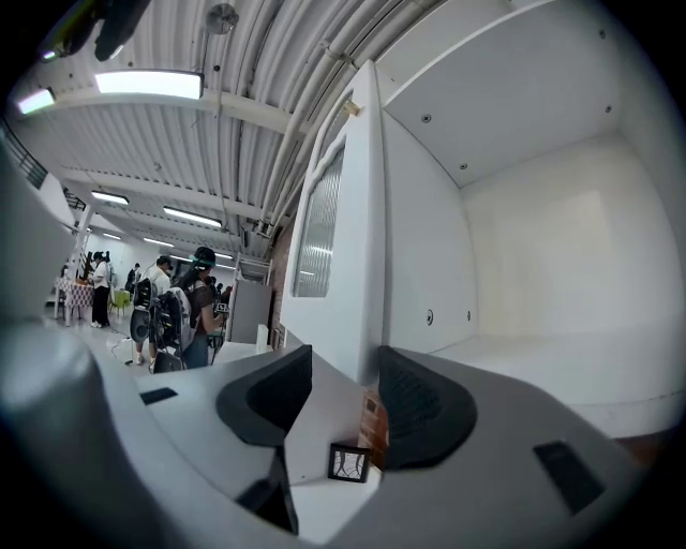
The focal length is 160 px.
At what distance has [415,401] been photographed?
0.057 metres

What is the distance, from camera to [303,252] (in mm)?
298

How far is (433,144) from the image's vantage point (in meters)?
0.202

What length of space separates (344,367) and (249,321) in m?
2.375

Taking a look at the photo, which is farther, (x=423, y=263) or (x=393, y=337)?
(x=423, y=263)

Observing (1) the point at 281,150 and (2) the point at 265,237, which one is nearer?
(1) the point at 281,150

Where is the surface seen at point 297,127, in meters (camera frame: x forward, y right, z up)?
(0.944, -0.346, 1.070)

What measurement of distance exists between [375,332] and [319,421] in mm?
421

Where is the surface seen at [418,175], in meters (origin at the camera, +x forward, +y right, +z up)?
(0.171, 0.090, 0.117)

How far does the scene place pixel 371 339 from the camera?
0.326 ft

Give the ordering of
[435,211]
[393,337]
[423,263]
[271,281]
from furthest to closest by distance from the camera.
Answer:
[271,281], [435,211], [423,263], [393,337]

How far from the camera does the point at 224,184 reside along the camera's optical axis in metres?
2.046

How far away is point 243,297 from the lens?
6.643ft

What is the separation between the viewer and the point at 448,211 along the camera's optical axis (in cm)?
20.5

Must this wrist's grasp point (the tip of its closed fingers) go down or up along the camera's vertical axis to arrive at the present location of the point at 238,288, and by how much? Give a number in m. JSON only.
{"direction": "down", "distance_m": 0.191}

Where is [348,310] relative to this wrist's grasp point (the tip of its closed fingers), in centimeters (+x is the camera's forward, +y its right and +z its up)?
(0.5, 1.0, 2.6)

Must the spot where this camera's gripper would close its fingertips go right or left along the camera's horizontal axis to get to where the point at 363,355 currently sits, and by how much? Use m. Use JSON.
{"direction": "right", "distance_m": 0.020}

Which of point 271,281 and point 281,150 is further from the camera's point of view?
point 271,281

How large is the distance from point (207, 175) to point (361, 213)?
2.986 meters

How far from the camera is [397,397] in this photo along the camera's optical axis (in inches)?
2.76

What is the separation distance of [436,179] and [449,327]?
0.677 ft

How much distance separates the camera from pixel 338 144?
9.02 inches

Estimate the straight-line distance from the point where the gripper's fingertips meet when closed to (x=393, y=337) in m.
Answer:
0.043

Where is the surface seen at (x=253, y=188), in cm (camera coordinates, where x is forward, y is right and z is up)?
(219.0, -142.0, 130.3)

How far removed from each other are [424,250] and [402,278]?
48mm

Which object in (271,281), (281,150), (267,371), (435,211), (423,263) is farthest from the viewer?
(271,281)

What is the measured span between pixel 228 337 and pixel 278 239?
1.971 metres
